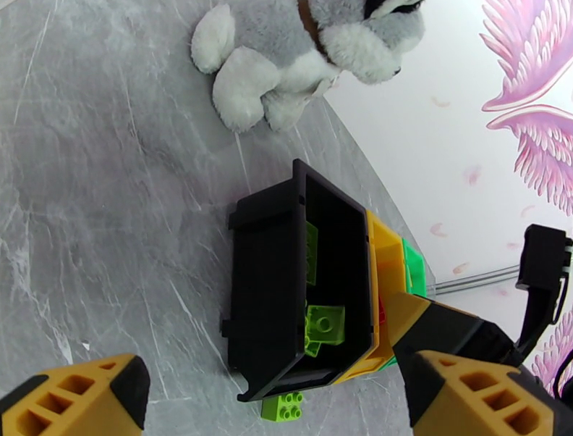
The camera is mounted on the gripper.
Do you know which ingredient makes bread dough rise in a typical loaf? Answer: Yeast
is the surface at x=417, y=413 nearer to camera compared to the table at x=106, y=214
Yes or no? Answer: yes
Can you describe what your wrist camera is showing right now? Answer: I see a grey marbled surface with a row of black, yellow and green bins, and there are green toy bricks in and beside the black one. A grey and white stuffed animal lies nearby, and behind it is a white backdrop with pink wings and petals. Parts of my yellow and black gripper show along the bottom.
distance camera the surface at x=117, y=153
Tell me briefly. Answer: 0.191m or so.
how far behind the surface at x=121, y=153, depth-wise, is the surface at x=363, y=253? Tell me briefly. Answer: About 0.095m further away.
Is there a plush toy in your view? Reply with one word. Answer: Yes
how far is it the surface at x=481, y=35 to the table at x=106, y=214
Tell me briefly. Answer: ~0.545m
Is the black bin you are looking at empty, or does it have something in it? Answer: It has some green toy bricks in it.
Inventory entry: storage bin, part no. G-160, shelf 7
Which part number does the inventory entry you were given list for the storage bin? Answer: G-160
